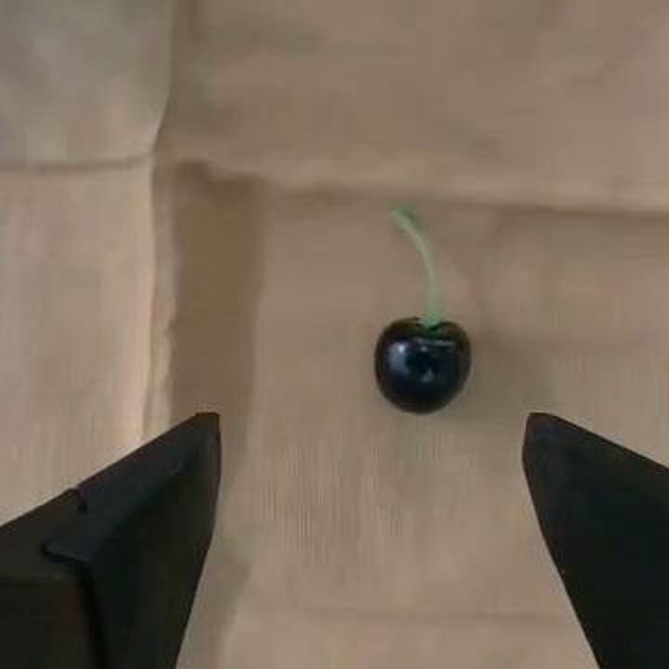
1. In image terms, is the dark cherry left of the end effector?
no
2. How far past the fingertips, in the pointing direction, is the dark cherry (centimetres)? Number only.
4
